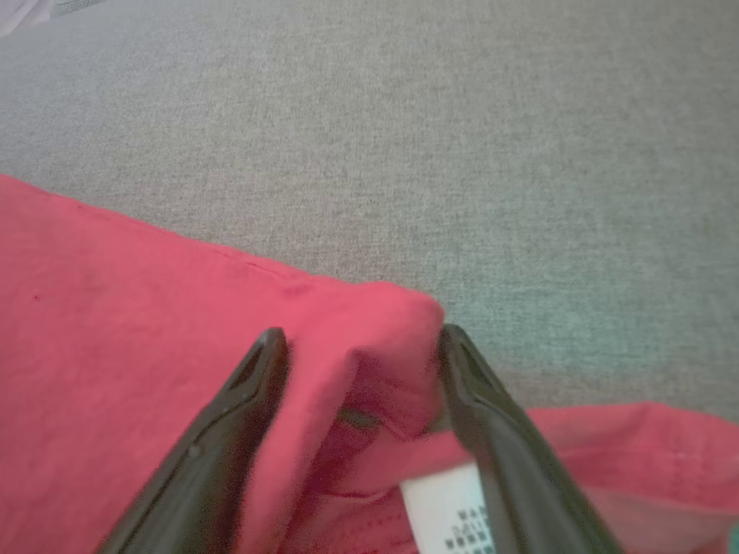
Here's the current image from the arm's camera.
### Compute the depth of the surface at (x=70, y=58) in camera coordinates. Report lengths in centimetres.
Looks like 23.4 centimetres.

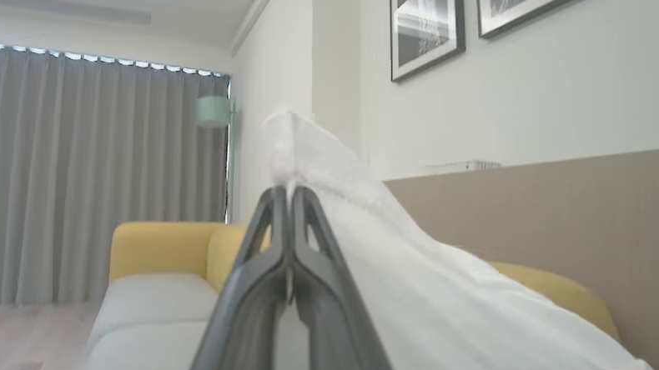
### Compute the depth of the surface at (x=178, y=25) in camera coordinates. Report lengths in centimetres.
Looks like 341.3 centimetres.

